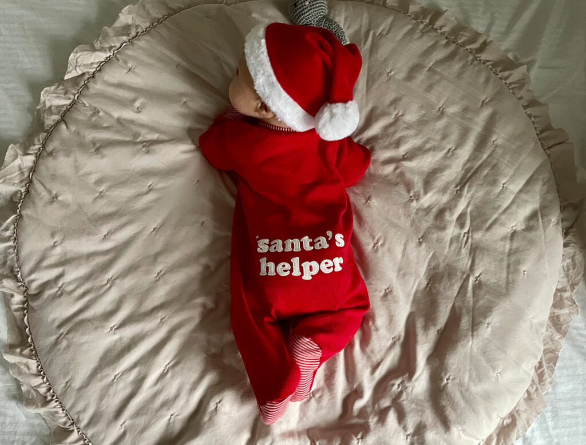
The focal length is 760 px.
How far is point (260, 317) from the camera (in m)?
1.06
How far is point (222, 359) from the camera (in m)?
1.08
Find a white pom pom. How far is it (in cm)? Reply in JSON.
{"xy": [337, 120], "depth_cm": 98.4}
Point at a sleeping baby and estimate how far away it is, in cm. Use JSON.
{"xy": [292, 207], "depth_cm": 108.3}
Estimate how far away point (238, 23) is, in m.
1.25
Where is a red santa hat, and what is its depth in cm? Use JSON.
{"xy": [305, 77], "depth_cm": 99.7}
